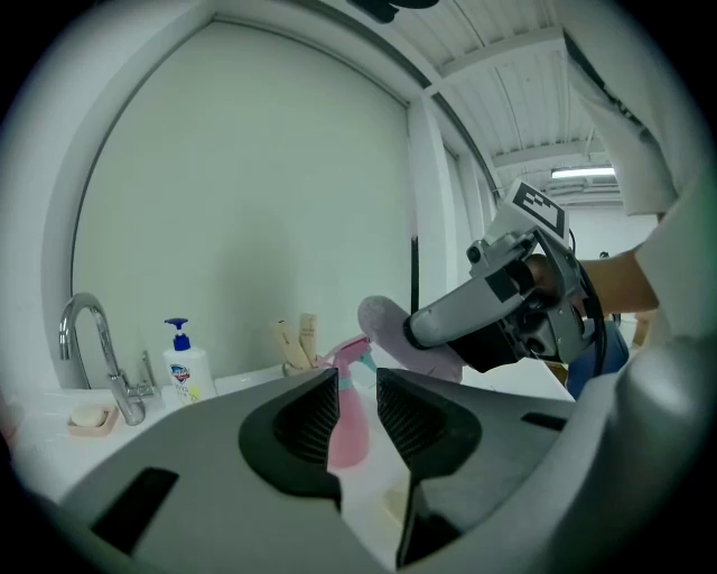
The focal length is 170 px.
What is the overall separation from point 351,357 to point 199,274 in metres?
0.495

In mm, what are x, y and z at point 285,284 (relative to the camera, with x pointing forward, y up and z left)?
(547, 4, 247)

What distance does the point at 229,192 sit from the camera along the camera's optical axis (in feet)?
1.367

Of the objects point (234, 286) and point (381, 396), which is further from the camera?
point (234, 286)

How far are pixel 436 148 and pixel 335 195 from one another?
3.216ft

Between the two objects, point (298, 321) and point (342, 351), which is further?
point (298, 321)

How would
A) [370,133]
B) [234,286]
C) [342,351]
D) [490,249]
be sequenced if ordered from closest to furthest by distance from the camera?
[490,249]
[342,351]
[234,286]
[370,133]

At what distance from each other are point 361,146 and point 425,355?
39.74 inches

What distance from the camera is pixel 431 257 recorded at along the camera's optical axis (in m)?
1.052

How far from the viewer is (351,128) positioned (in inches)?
27.45

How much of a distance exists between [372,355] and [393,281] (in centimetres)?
70.3

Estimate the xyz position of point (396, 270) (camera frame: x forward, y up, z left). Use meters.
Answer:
(0.912, 0.080, -0.208)

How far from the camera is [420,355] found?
103 mm

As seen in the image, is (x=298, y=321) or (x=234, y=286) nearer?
(x=234, y=286)

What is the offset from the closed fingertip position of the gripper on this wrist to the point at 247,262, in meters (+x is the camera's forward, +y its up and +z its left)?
(0.359, 0.123, 0.353)

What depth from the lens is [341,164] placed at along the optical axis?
67.1 centimetres

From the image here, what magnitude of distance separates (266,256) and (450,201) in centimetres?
124.3

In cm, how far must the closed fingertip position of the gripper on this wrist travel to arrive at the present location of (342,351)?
10.8

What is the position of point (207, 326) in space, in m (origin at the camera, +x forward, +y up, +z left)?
(0.394, -0.122, 0.442)

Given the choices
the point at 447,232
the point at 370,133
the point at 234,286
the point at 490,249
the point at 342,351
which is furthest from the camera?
the point at 447,232

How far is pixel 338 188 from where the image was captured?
0.670m

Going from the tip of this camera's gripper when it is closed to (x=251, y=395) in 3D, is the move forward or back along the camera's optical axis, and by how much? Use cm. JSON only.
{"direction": "back", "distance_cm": 5.2}

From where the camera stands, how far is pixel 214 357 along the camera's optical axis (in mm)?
399

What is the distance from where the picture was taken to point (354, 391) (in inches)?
8.45

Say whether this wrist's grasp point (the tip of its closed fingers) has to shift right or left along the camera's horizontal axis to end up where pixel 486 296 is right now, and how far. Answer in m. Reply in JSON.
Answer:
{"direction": "right", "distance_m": 0.073}

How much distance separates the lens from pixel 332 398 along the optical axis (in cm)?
8.8

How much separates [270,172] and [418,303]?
1050 millimetres
